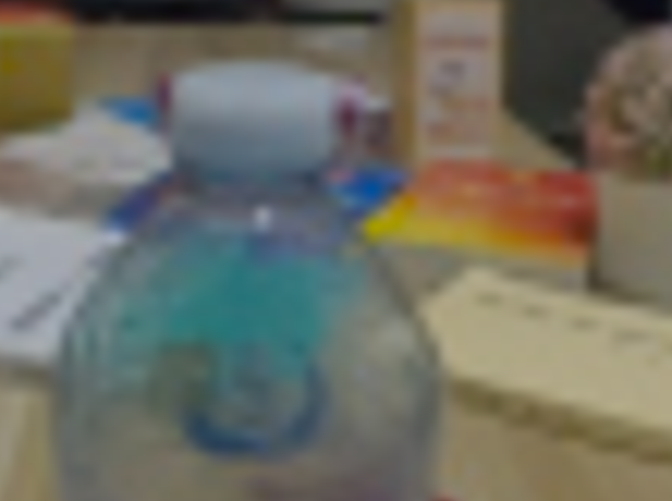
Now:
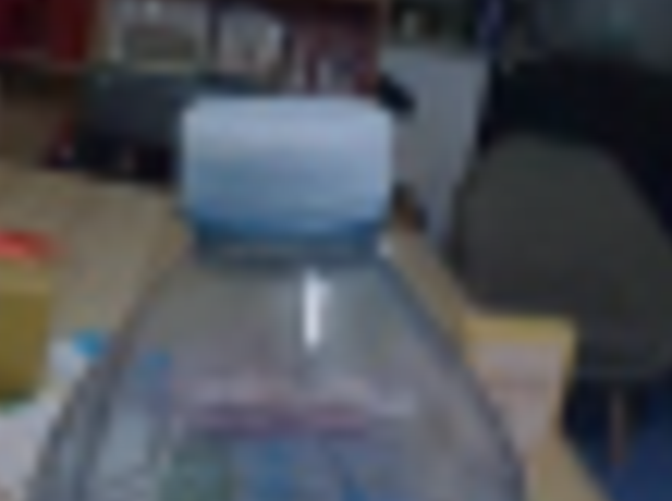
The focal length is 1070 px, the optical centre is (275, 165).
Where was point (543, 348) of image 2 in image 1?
[476, 16]
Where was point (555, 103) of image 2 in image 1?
out of view
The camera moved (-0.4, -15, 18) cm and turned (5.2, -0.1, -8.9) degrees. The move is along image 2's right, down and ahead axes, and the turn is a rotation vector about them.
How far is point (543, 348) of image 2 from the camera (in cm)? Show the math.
Same point in image 1: (476, 16)
Lens distortion: too large to triangulate
Depth by eye ≈ 75.3 cm
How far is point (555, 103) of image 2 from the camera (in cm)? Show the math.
Same point in image 1: out of view, so can't triangulate
Depth by eye ≈ 340.6 cm
